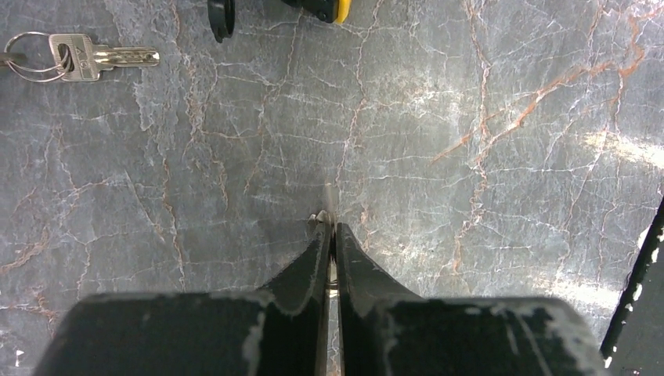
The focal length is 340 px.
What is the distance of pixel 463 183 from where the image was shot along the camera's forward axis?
0.159 meters

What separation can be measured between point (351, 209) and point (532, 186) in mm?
87

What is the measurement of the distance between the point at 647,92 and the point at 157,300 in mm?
211

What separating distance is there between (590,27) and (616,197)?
8.1 cm

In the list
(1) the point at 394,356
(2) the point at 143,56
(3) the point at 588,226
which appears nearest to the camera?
(1) the point at 394,356

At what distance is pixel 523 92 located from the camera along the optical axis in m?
0.153

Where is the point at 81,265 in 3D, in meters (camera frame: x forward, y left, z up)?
(0.156, 0.119, -0.035)

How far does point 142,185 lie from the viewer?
152 millimetres

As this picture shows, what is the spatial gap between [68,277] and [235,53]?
0.425ft

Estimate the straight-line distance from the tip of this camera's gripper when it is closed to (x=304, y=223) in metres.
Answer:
0.016

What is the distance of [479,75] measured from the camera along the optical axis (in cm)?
15.1

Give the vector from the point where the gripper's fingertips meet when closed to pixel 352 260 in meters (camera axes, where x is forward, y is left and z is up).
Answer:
(-0.049, -0.006, -0.002)

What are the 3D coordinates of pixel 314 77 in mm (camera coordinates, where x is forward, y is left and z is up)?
(148, 10, 48)

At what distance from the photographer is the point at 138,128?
0.483ft

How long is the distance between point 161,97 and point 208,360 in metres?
0.144

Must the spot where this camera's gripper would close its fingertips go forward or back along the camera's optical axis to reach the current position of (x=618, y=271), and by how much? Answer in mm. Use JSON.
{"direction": "forward", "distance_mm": 22}

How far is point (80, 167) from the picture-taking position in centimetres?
14.9

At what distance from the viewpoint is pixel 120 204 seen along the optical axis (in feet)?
0.500

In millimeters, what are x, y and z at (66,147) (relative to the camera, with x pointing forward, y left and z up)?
(147, 119, 18)

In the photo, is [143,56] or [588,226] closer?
[143,56]

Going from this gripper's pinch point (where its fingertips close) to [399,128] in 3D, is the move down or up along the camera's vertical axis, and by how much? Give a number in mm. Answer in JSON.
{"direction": "up", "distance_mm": 46}

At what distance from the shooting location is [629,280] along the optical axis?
0.565 feet

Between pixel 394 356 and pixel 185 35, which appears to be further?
pixel 185 35

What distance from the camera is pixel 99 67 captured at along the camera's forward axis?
140 millimetres

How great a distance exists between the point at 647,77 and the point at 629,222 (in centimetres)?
6.9

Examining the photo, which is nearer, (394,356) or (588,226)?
(394,356)

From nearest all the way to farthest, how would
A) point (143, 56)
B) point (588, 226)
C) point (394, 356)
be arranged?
point (394, 356) < point (143, 56) < point (588, 226)
